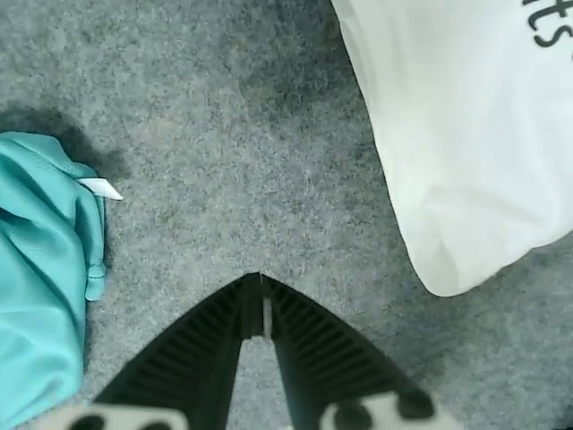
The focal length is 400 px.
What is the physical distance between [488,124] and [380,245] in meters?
0.071

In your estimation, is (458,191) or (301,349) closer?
(301,349)

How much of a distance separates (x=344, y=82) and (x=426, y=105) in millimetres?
34

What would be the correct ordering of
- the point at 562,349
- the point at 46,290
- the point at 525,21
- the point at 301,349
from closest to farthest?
the point at 301,349, the point at 525,21, the point at 46,290, the point at 562,349

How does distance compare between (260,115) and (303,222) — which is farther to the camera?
(303,222)

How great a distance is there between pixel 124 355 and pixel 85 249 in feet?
0.239

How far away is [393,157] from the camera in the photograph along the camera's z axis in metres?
0.171

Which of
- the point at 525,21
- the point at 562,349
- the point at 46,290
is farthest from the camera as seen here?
the point at 562,349

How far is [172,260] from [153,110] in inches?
2.82

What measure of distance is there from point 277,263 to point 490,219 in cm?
9.7

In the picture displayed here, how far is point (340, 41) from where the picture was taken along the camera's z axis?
15.8 centimetres

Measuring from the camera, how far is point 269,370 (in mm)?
226

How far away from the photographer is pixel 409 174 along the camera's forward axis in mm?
174

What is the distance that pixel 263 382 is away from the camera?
0.230 meters

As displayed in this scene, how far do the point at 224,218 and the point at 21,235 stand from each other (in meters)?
0.082

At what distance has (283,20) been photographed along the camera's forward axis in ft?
0.507

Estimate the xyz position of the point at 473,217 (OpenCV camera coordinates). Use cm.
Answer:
(7.8, 0.0, 16.9)

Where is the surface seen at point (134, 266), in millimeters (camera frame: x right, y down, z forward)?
(-74, 25, 198)

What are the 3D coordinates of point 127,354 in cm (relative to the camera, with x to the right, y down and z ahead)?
(-8.6, 7.5, 22.1)

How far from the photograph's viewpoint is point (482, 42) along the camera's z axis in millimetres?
154

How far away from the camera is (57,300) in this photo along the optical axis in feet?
0.585

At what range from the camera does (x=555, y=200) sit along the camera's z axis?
6.51 inches
